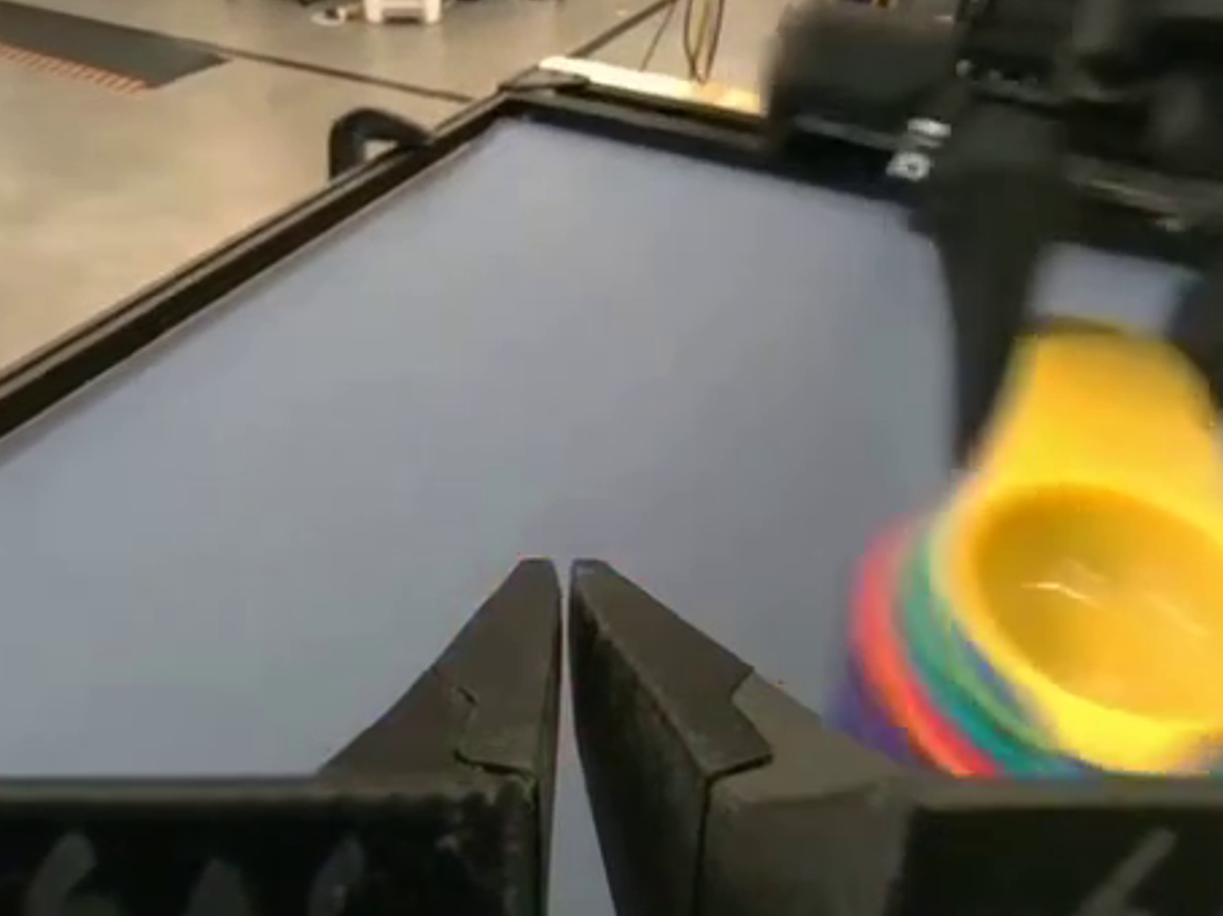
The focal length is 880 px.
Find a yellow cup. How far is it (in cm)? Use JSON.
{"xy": [1138, 615], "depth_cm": 16.7}
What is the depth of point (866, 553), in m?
0.362
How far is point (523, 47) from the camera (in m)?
4.122
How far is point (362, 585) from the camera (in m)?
0.345
